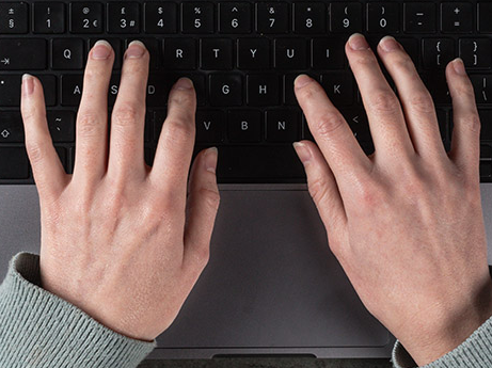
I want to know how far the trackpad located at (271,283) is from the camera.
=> Approx. 42.7cm
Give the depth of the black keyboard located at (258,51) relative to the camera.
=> Approx. 42.2cm
